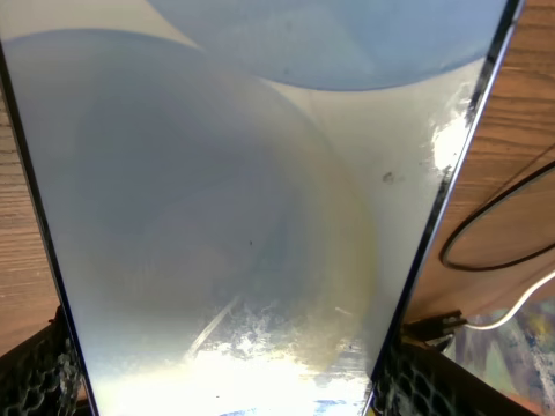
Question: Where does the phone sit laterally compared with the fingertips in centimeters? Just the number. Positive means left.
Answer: -0.3

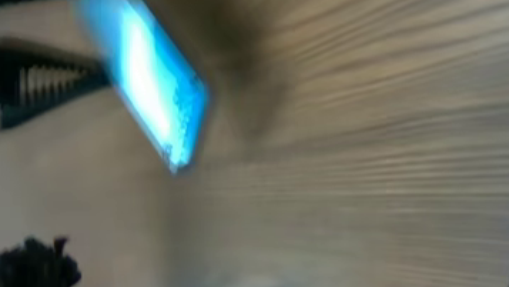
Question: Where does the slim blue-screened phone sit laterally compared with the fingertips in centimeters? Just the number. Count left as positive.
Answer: 7.3

